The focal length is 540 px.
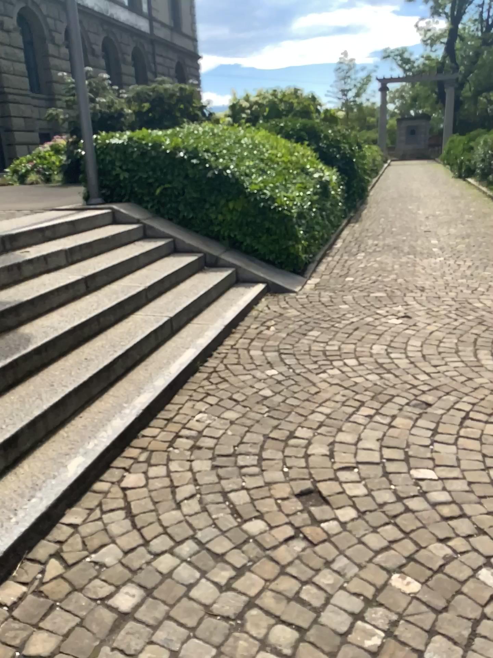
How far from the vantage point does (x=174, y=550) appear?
80.5 inches

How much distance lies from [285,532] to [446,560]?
0.60 m

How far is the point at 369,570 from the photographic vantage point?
74.9 inches

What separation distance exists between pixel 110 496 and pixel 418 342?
8.96 ft

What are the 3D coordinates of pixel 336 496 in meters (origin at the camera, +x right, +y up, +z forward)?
(0.40, -0.76, 2.35)

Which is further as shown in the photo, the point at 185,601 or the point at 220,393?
the point at 220,393

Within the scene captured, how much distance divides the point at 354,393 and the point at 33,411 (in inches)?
73.6

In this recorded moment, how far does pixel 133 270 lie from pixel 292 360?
1.74 meters

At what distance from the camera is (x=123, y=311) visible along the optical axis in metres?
4.02

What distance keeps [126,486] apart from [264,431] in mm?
824

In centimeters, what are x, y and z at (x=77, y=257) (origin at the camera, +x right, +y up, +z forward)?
(-142, 54, 452)

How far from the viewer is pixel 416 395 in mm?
3283

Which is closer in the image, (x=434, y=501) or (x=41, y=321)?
(x=434, y=501)

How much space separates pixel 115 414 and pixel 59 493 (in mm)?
737

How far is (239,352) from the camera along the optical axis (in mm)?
4082

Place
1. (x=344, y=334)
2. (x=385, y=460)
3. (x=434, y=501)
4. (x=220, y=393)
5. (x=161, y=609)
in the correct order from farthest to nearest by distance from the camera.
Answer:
1. (x=344, y=334)
2. (x=220, y=393)
3. (x=385, y=460)
4. (x=434, y=501)
5. (x=161, y=609)

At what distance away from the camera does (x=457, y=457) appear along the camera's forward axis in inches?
102

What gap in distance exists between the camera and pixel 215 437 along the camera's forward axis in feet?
9.39

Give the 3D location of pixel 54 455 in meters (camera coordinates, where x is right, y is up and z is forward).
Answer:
(-0.89, -0.62, 2.49)

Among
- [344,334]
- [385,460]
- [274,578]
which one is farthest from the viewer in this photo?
[344,334]

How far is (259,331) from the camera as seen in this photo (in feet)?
14.9

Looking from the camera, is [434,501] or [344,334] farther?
[344,334]

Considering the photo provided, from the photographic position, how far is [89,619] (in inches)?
68.5
